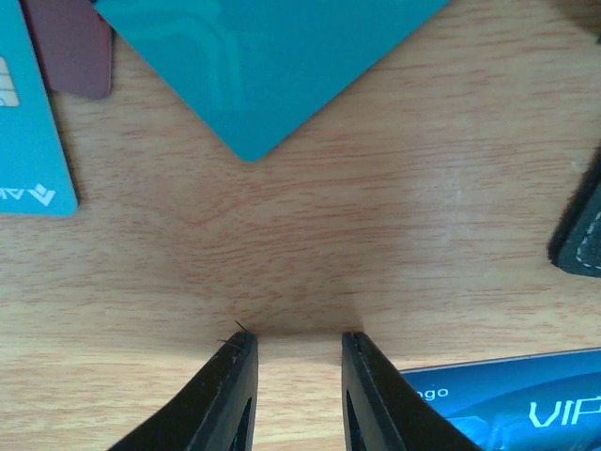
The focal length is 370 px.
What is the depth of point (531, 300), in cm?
8.6
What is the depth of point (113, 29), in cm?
6.1
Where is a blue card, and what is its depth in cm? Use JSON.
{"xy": [255, 65], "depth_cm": 6.1}
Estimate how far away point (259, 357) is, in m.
0.10
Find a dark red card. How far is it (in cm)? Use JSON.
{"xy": [71, 38], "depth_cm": 6.1}
